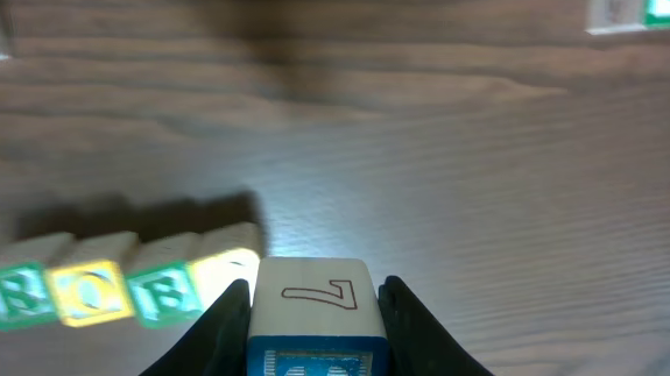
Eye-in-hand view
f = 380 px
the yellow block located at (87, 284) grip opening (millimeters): 32
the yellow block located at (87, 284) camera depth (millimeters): 167
